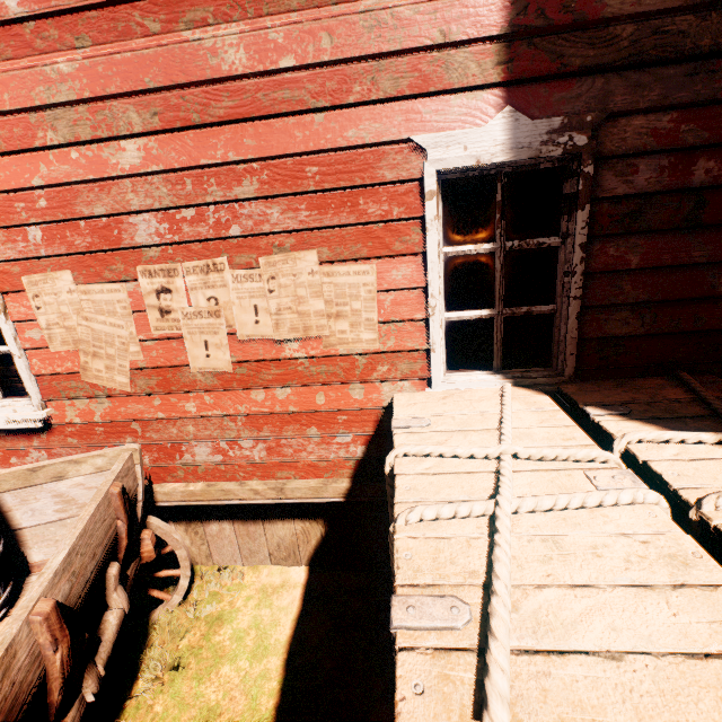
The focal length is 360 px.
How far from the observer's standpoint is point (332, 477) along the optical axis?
9.50ft

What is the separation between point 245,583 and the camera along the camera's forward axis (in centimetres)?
324

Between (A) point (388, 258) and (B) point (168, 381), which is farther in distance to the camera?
(B) point (168, 381)

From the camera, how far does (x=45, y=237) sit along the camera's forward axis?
247 cm

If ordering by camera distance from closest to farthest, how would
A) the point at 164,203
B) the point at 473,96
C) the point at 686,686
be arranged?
the point at 686,686 → the point at 473,96 → the point at 164,203

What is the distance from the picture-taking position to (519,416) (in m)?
2.05

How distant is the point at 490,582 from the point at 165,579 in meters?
3.49

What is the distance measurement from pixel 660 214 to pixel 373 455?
2.40 meters

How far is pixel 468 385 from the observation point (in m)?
2.52

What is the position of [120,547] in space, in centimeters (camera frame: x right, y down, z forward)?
(-145, 112, 217)

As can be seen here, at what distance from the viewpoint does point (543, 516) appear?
52.6 inches

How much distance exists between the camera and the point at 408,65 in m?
2.00

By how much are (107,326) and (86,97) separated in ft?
4.66

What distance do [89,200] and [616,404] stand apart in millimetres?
3519

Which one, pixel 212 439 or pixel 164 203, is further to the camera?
pixel 212 439

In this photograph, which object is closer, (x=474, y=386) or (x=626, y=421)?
(x=626, y=421)

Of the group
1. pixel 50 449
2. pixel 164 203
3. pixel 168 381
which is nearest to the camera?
pixel 164 203

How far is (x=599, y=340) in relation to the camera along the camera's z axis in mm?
2396

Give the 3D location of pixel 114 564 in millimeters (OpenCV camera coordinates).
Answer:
(-1407, 1162, 2061)

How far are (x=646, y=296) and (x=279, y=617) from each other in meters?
3.55

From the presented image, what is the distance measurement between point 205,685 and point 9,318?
2985mm

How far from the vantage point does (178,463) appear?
297 centimetres

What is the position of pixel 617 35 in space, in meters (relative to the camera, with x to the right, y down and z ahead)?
(1.34, -1.70, 1.89)
